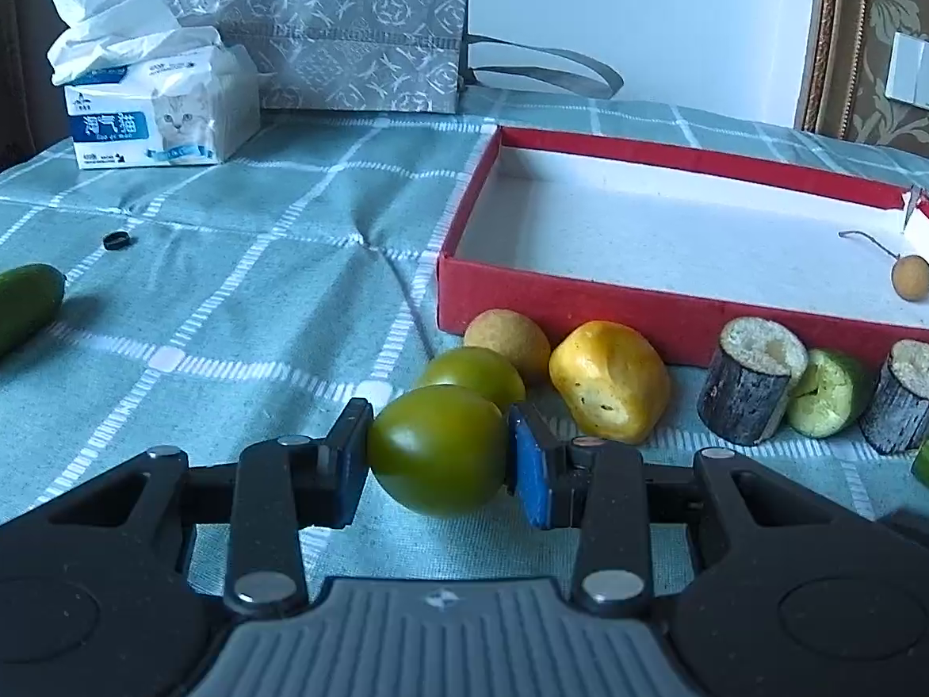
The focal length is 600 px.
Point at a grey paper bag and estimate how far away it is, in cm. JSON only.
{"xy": [330, 37], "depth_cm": 47.7}
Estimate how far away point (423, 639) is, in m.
0.053
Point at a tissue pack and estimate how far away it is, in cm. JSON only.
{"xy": [185, 109], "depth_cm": 37.0}
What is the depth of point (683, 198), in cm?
36.1
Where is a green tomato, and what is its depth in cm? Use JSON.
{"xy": [440, 442], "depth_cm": 12.5}
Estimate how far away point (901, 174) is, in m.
0.471
